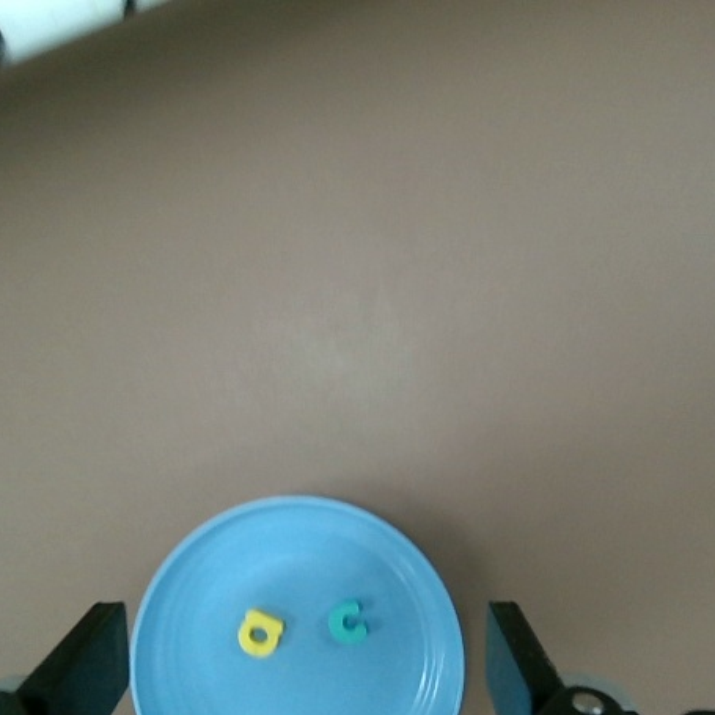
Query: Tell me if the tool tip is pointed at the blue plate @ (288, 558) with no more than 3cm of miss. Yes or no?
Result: No.
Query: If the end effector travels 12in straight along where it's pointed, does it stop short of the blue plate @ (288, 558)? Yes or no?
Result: No.
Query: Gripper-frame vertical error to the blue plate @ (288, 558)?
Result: Down by 6.5cm.
